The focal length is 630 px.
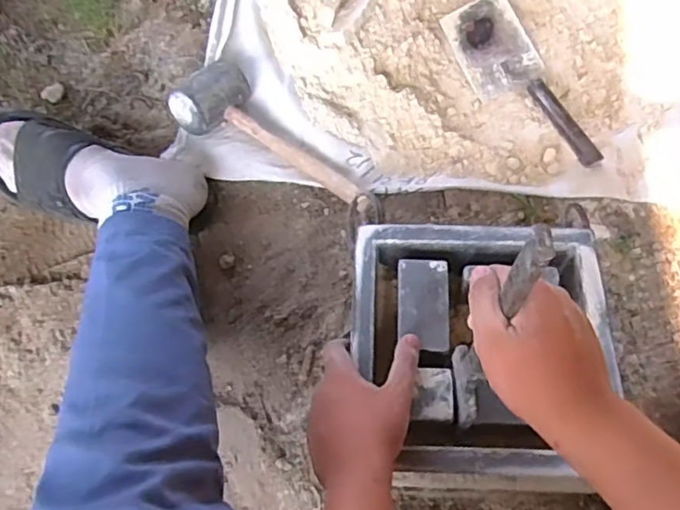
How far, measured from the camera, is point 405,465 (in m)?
0.543

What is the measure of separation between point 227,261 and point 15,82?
41.9cm

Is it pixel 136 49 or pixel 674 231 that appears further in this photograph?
pixel 136 49

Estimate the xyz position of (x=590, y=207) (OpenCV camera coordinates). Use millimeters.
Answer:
(319, -61, 789)

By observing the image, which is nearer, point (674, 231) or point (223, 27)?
point (674, 231)

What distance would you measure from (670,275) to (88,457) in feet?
2.153

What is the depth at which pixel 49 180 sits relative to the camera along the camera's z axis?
73.6 cm

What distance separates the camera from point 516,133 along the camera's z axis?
817 mm

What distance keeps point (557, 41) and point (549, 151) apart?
18.7cm

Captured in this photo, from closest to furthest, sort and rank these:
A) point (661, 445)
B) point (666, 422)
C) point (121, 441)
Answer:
point (661, 445) → point (121, 441) → point (666, 422)

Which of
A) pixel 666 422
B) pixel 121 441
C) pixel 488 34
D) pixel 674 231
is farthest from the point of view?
pixel 488 34

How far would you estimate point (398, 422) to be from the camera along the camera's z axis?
526 millimetres

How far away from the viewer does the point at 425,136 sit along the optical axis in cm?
82.1

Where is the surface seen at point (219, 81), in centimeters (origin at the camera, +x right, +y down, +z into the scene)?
(-15.3, -22.0, 79.0)

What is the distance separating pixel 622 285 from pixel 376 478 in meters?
0.423

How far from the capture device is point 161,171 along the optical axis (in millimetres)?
720

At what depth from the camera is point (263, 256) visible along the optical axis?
2.568ft

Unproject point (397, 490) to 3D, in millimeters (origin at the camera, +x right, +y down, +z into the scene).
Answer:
(59, 241, 648)

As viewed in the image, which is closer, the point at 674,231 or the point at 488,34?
the point at 674,231

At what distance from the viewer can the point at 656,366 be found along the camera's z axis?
0.693 m

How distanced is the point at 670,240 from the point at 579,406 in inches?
18.52

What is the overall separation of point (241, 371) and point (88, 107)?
0.441 m

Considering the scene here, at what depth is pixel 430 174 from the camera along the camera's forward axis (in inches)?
31.61
